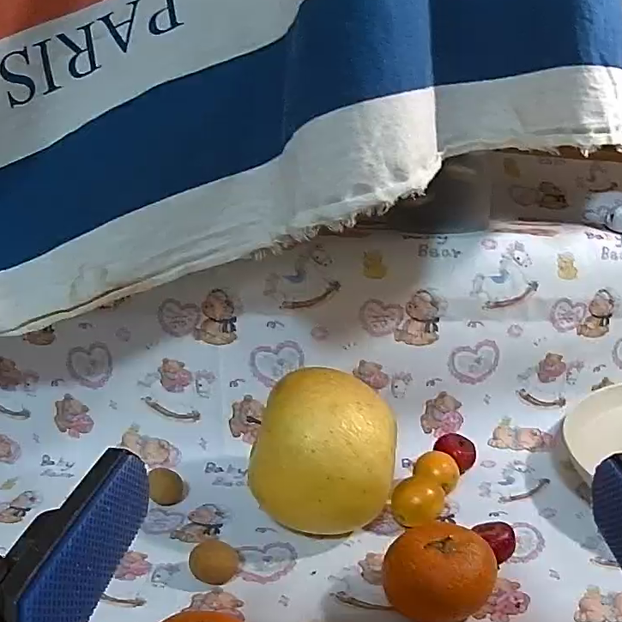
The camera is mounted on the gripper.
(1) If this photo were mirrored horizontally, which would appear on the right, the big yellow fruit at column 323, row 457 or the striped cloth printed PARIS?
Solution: the striped cloth printed PARIS
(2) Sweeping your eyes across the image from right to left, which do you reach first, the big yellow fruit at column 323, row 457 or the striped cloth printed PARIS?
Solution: the big yellow fruit
